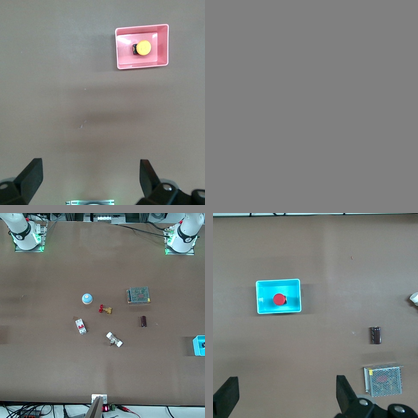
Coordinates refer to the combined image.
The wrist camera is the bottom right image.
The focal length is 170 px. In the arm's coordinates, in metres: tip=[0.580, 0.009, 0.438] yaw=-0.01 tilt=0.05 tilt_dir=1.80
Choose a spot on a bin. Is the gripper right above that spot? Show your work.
Bin: pixel (278, 281)
Going straight down, the gripper lands at: (298, 329)
Error right in the picture ≈ -0.060 m
Error up in the picture ≈ 0.169 m
Picture right, in the arm's axes = (cos(yaw), sin(yaw)) = (cos(-0.01), sin(-0.01)) = (1.000, -0.010)
Picture up, in the arm's axes = (-sin(yaw), cos(yaw)) = (0.010, 1.000)
Move = error right · picture right + error up · picture up = -0.060 · (1.000, -0.010) + 0.169 · (0.010, 1.000) = (-0.058, 0.170) m
New position = tip + move = (0.580, 0.009) + (-0.058, 0.170) = (0.522, 0.179) m
Length of the move = √((-0.058)² + 0.170²) = 0.180 m
Lined up (within 0.02 m)? 0.180 ≥ 0.02, so no
